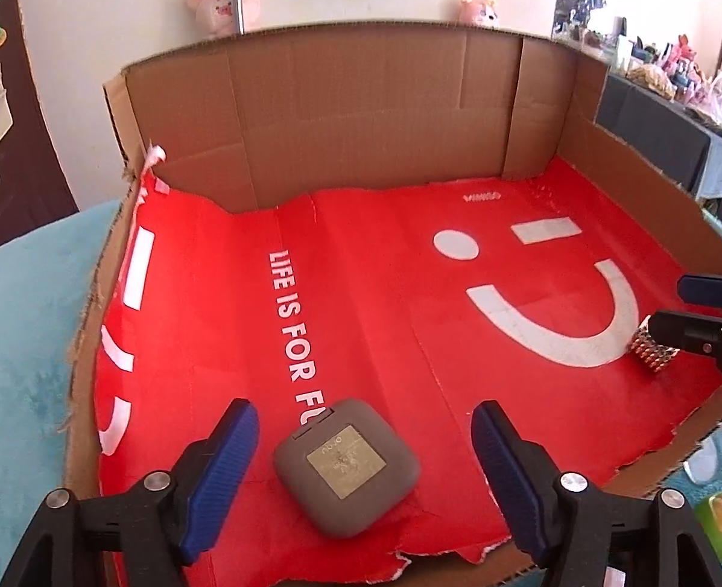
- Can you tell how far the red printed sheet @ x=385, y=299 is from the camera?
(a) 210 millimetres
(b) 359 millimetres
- (a) 210 millimetres
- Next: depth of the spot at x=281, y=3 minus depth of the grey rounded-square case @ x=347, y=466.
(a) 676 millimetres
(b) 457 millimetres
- (a) 676 millimetres
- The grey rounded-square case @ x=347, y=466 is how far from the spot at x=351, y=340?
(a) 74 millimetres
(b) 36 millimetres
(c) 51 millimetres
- (a) 74 millimetres
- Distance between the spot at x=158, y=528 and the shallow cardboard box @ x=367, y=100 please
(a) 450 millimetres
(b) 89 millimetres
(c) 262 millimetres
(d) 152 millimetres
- (c) 262 millimetres
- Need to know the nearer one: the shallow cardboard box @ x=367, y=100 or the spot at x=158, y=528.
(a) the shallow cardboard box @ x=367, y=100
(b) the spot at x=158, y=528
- (b) the spot at x=158, y=528
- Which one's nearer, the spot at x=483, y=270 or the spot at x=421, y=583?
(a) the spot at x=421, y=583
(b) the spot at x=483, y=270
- (a) the spot at x=421, y=583
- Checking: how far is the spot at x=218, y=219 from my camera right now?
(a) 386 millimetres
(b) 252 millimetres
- (b) 252 millimetres
